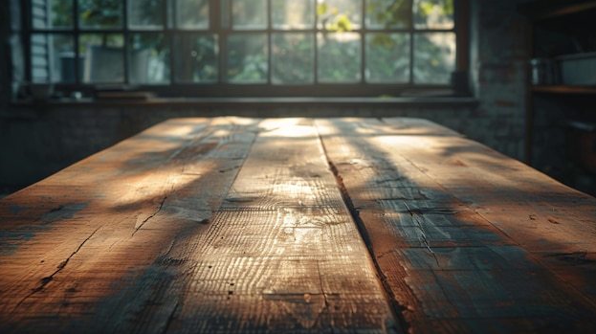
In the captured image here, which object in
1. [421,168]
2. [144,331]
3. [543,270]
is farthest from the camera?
[421,168]

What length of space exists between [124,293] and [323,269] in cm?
24

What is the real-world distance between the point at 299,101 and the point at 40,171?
6.83 ft

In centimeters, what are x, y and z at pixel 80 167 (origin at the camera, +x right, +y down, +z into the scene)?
(-54, 0, 163)

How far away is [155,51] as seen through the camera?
209 inches

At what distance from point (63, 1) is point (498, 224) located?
16.4ft

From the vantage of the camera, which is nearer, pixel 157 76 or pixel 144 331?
pixel 144 331

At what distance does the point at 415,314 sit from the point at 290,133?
1.78 meters

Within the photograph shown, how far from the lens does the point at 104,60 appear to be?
5.33 metres

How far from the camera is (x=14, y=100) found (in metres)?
5.05

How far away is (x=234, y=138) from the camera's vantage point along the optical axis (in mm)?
2289

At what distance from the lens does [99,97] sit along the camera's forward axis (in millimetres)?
5081

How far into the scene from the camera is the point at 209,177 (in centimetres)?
151

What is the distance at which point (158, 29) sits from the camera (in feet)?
17.3

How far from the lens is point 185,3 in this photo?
208 inches

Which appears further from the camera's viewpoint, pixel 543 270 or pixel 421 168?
pixel 421 168

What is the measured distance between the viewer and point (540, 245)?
0.92 metres

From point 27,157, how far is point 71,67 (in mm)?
813

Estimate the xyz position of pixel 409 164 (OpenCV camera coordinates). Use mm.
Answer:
(287, -7, 1684)

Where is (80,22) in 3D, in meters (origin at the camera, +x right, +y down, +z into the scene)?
(-1.74, -1.16, 5.26)

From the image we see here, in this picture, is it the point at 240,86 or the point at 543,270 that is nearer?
the point at 543,270

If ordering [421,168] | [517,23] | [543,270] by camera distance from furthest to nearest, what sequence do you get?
[517,23] → [421,168] → [543,270]

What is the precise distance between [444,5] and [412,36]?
0.36 metres
